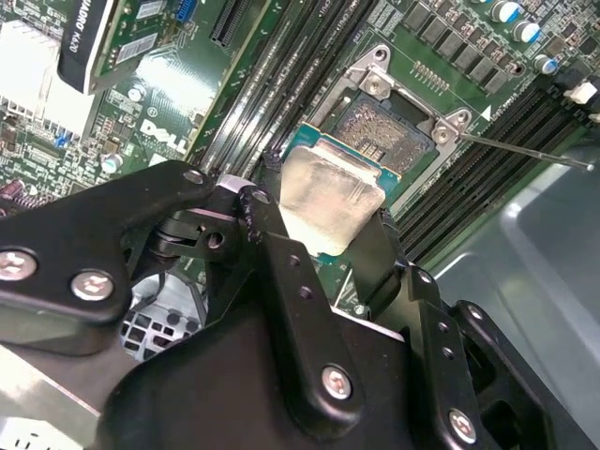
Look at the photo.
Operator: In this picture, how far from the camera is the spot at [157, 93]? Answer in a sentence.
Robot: The spot at [157, 93] is at a depth of 190 millimetres.
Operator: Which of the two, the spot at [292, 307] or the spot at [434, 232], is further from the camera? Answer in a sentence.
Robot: For the spot at [292, 307] versus the spot at [434, 232], the deeper object is the spot at [434, 232].
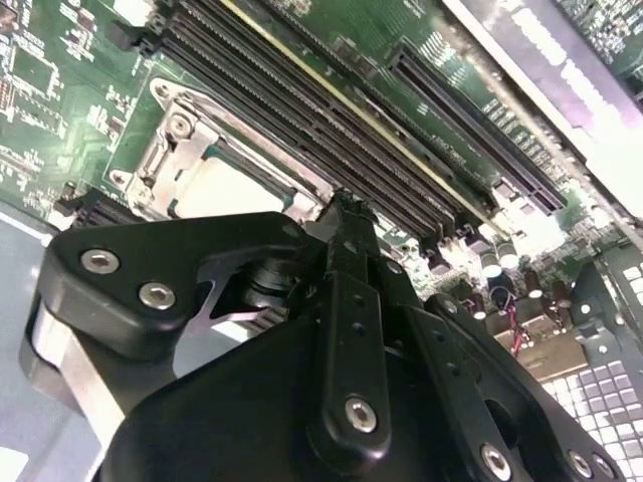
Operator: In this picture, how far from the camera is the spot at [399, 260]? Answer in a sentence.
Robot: The spot at [399, 260] is at a depth of 198 millimetres.
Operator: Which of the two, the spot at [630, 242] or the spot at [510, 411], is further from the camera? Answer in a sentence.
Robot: For the spot at [630, 242] versus the spot at [510, 411], the deeper object is the spot at [630, 242].
